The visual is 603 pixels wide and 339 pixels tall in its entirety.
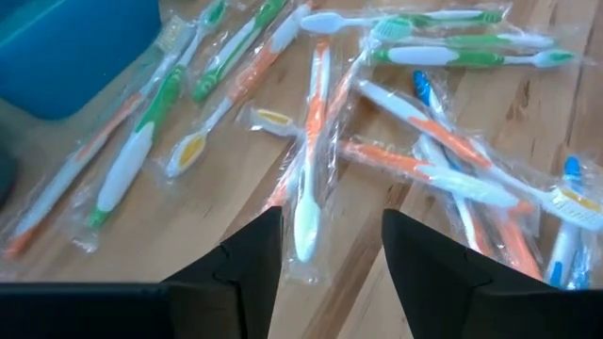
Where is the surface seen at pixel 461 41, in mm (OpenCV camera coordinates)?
(128, -106, 245)

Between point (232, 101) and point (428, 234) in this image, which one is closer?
point (428, 234)

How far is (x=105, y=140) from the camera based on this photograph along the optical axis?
0.632 ft

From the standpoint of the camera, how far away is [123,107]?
0.201 meters

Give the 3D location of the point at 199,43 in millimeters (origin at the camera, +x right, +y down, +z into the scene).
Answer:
(-76, -94, 223)

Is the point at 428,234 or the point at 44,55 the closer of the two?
the point at 428,234

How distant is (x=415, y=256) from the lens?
0.077 metres

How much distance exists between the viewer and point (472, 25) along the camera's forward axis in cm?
26.0

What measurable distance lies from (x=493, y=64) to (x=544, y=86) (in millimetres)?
52

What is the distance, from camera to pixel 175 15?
0.744ft

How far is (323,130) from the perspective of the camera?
0.193 meters

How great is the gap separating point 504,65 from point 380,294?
0.731ft

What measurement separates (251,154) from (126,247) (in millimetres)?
92

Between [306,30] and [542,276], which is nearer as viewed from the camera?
[542,276]

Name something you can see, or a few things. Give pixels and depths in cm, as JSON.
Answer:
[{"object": "orange-and-white toothbrush", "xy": [309, 154], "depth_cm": 18.0}]

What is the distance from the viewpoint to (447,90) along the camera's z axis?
0.234 meters

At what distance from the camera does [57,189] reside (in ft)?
0.580

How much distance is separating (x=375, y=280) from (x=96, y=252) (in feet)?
0.540
